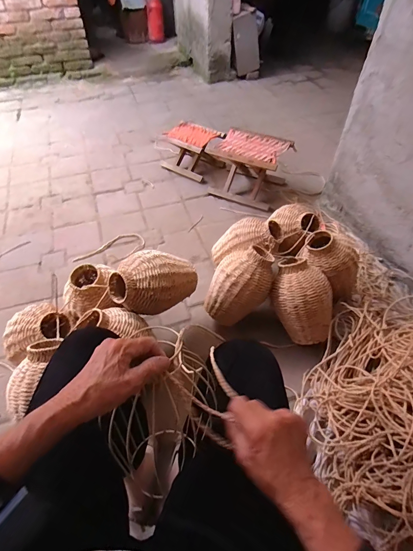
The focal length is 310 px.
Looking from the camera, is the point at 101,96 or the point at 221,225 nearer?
the point at 221,225

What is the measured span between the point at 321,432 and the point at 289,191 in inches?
46.14

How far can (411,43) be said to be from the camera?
0.913 metres

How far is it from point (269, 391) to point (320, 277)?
0.541 metres

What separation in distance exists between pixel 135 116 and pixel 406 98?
5.778 ft

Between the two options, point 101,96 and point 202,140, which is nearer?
point 202,140

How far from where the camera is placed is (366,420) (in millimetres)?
757

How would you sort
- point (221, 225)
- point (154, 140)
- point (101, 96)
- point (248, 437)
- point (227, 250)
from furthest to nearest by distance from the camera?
point (101, 96) > point (154, 140) > point (221, 225) > point (227, 250) > point (248, 437)

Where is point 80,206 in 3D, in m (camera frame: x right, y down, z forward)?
(-0.613, -0.336, 1.502)

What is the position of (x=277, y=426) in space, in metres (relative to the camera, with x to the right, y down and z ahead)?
(0.080, 0.171, 0.351)

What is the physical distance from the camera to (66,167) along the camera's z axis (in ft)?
5.699

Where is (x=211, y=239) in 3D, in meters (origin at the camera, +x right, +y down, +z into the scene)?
(0.020, -0.157, 1.350)

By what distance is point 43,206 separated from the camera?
4.951 feet

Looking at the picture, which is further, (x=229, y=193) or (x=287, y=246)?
(x=229, y=193)

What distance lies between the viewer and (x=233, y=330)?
104.6cm

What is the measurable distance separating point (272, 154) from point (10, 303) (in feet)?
4.037

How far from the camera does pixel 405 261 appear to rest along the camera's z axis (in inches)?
46.31

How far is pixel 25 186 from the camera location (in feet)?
5.293

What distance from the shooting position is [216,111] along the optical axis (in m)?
2.464

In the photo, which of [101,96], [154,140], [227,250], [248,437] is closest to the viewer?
[248,437]

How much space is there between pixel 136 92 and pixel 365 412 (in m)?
2.689

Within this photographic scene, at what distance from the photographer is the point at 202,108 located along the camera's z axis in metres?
2.411

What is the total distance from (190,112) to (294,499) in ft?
8.156
